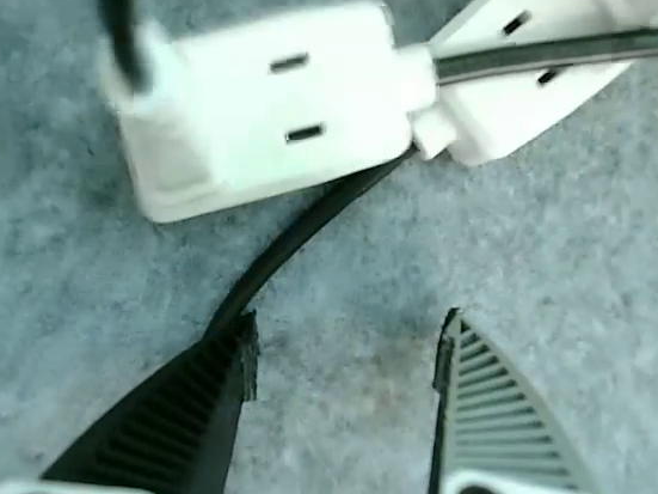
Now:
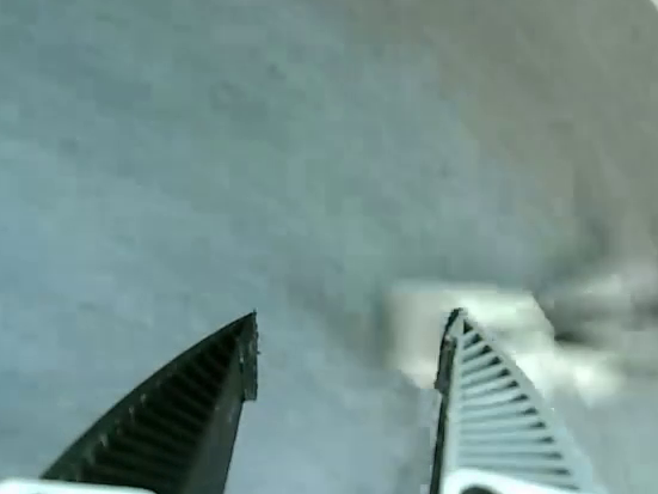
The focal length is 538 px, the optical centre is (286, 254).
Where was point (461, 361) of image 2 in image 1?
on the gripper
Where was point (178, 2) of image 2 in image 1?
out of view
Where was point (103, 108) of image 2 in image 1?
out of view
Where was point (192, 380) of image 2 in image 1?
on the gripper
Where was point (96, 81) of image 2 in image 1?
out of view
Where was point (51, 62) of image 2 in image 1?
out of view
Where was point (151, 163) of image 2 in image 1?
out of view
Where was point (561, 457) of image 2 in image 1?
on the gripper
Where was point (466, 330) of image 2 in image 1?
on the gripper
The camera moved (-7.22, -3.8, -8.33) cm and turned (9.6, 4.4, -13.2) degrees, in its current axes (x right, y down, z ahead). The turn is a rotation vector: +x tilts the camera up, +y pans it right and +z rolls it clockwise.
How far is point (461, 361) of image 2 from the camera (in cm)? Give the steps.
Match in image 1: it moves with the camera, so can't triangulate
Depth by eye ≈ 10.5 cm
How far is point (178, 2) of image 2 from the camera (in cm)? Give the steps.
Match in image 1: out of view, so can't triangulate
Depth by eye ≈ 17.5 cm
